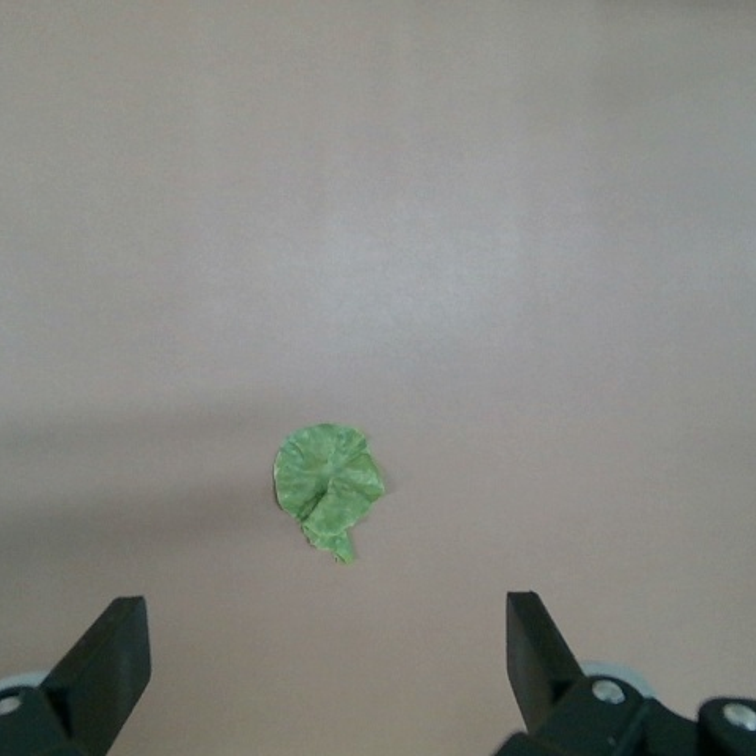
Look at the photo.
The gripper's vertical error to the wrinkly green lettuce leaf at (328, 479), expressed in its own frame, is 9.0 centimetres down.
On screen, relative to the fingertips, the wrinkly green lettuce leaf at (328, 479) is higher.
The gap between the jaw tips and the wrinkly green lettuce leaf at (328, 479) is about 44.7 centimetres.
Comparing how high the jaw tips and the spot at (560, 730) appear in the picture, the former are higher.
